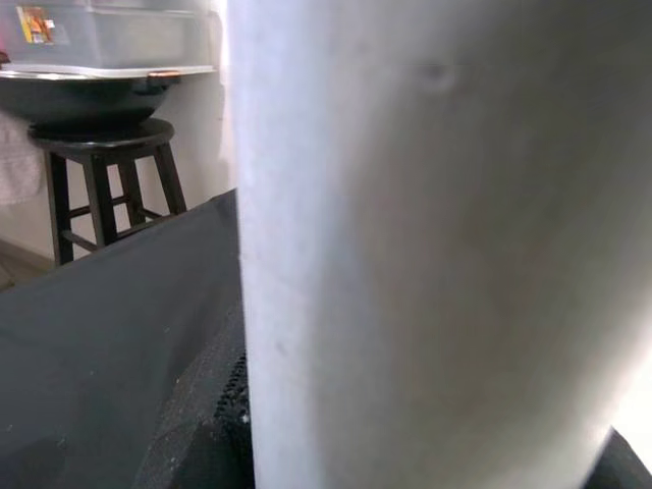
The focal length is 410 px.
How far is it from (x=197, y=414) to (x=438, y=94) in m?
0.056

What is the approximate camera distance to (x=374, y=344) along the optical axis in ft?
0.180

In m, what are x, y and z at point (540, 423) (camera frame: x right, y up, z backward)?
(0.032, -0.027, -0.061)

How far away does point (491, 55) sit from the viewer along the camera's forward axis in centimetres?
4.1

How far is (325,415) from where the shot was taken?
62 millimetres

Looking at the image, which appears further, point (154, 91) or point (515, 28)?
point (154, 91)

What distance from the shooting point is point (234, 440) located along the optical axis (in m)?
0.064

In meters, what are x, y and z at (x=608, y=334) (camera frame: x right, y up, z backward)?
(0.039, -0.013, -0.057)

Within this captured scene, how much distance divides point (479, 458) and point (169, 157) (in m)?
0.885

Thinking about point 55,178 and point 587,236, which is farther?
point 55,178

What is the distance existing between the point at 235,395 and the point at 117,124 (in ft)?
2.982

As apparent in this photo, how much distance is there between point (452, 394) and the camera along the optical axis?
58mm

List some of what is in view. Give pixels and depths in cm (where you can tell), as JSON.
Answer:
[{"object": "dark stool", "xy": [101, 162]}, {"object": "leg", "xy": [428, 246], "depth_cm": 4.9}]

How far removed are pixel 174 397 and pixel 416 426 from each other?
3.9 cm

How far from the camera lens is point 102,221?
816mm

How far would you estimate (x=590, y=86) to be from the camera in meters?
0.042

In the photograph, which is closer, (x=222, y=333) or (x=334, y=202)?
(x=334, y=202)

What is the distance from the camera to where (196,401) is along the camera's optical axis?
0.064 meters
